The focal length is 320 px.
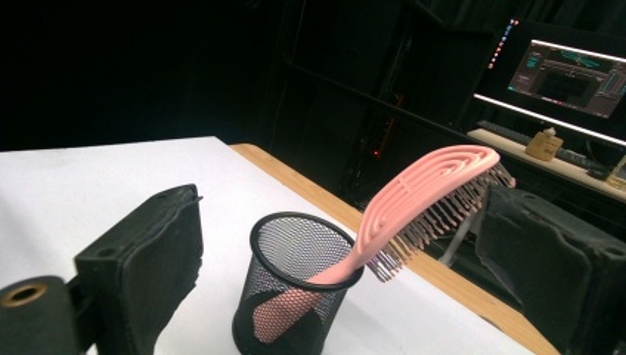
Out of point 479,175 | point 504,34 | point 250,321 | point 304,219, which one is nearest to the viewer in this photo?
point 479,175

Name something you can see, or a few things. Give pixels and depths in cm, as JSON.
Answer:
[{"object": "lit monitor", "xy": [566, 70], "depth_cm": 125.5}]

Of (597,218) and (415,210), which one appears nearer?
(415,210)

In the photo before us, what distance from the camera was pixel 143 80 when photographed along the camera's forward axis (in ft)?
3.683

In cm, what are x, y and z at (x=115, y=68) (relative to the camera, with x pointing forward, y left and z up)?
(104.4, 64.2, 36.0)

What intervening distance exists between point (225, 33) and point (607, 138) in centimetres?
152.6

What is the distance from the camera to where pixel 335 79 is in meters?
1.552

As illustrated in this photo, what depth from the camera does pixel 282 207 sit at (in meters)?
0.478

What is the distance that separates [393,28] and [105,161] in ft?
4.236

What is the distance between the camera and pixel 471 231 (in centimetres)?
167.1

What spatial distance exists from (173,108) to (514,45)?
1422mm

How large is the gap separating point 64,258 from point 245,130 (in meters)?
1.260

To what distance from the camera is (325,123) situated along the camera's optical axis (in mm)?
1645

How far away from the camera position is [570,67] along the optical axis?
124.6 cm

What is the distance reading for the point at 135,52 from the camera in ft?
3.485

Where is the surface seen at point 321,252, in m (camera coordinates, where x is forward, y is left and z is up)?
(0.287, -0.009, -0.066)

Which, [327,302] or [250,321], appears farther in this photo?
[250,321]

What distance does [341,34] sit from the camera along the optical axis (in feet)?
4.852
